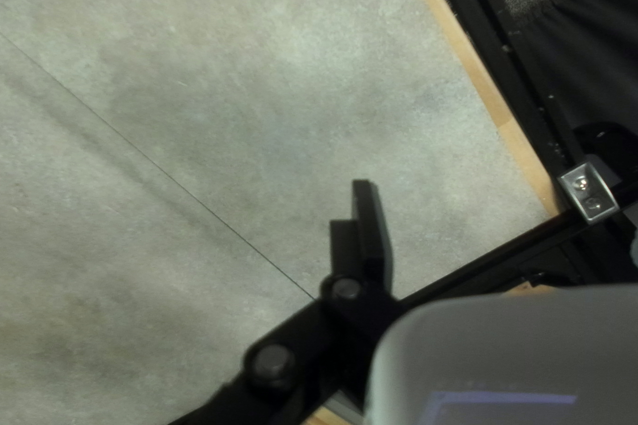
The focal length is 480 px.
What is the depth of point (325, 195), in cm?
28.3
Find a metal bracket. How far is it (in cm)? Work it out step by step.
Location: (581, 180)
Endpoints: (572, 168), (605, 217)
Apparent span = sqrt((605 - 572)**2 + (217 - 168)**2) = 59 px
Real span ~ 3.4 cm
Depth = focal length * real span / apparent span = 480 * 3.4 / 59 = 27.7 cm
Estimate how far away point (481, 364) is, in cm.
7.1
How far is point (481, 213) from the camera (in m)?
0.297
